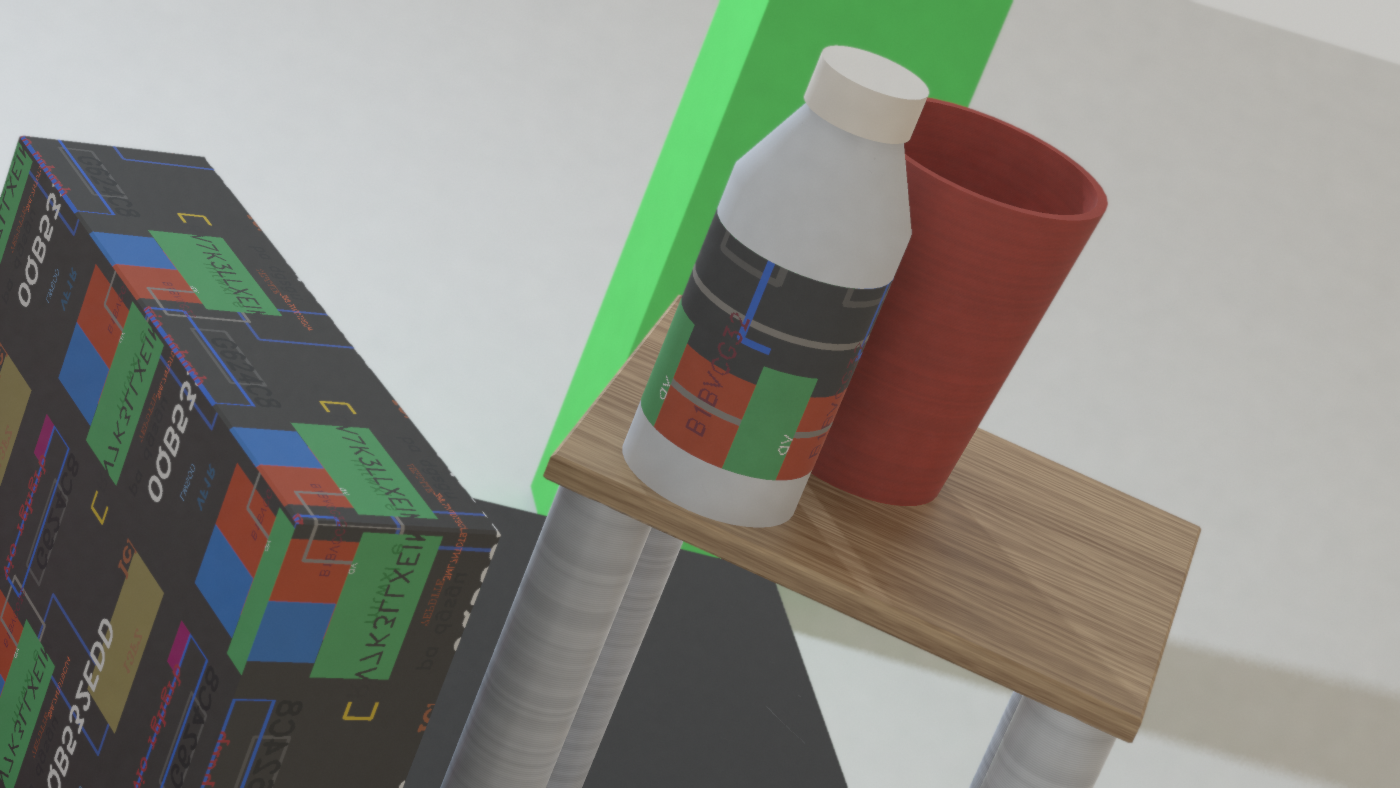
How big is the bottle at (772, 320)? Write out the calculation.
Actual size ≈ 13.1 cm
Endpoints: (694, 512), (881, 57)
Size in pixels = √((881 − 694)² + (512 − 57)²) = 492 px
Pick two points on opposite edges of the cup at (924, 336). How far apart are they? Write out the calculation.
Actual size ≈ 11.5 cm
Endpoints: (848, 491), (1027, 132)
Size in pixels = √((1027 − 848)² + (491 − 132)²) = 401 px
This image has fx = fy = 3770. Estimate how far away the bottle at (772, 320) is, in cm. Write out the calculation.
Distance from the camera = focal length × actual size ÷ size in pixels = 3770 × 13.1 ÷ 492 = 100.4 cm
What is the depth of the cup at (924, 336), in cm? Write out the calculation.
Distance from the camera = focal length × actual size ÷ size in pixels = 3770 × 11.5 ÷ 401 = 108.1 cm
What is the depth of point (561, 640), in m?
1.029
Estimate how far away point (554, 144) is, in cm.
450.5
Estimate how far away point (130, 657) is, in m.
0.948
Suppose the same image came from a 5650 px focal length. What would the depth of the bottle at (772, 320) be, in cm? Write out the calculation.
Distance from the camera = focal length × actual size ÷ size in pixels = 5650 × 13.1 ÷ 492 = 150.4 cm
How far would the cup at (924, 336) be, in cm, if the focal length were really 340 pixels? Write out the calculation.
Distance from the camera = focal length × actual size ÷ size in pixels = 340 × 11.5 ÷ 401 = 9.8 cm
